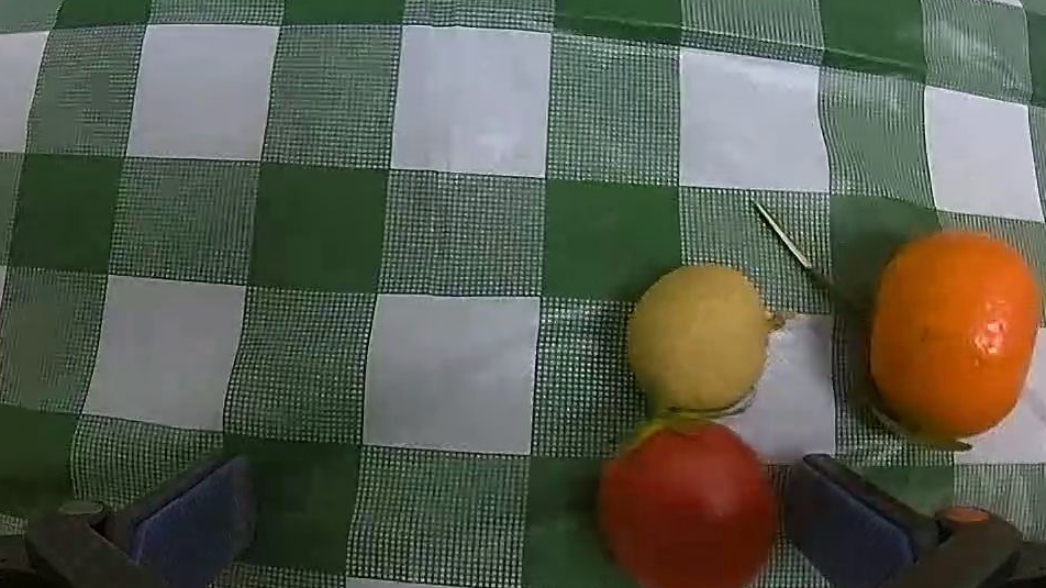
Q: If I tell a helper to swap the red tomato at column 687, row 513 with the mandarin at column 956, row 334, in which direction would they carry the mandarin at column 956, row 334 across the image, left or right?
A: Left.
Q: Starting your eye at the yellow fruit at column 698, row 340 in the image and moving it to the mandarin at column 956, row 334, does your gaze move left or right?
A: Right.
